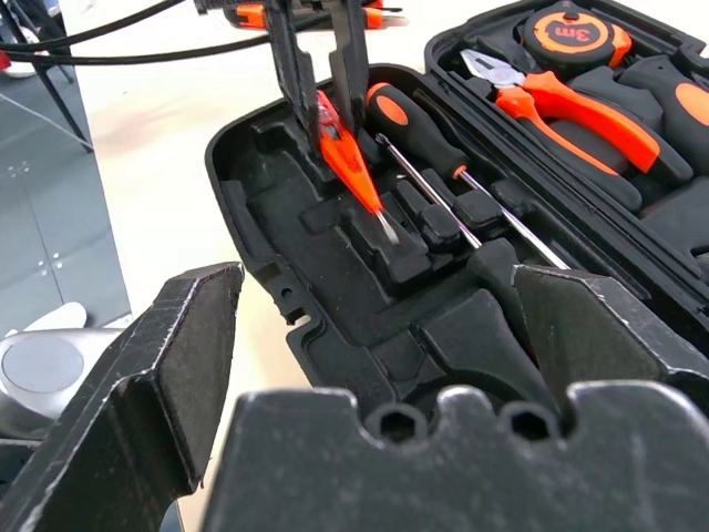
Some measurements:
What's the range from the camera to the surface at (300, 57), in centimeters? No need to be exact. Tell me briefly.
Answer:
Measured from the camera, the surface at (300, 57) is 21 cm away.
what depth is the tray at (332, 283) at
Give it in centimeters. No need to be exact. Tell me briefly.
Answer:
The estimated depth of the tray at (332, 283) from the camera is 22 cm.
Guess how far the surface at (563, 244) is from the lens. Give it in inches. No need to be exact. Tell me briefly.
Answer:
The distance from the camera to the surface at (563, 244) is 8 in.
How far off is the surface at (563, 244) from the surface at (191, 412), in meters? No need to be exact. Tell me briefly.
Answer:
Going straight from the surface at (191, 412) to the surface at (563, 244) covers 0.19 m.
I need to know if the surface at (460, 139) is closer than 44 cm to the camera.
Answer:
yep
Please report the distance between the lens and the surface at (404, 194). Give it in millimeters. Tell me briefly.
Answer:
The distance from the camera to the surface at (404, 194) is 229 mm.
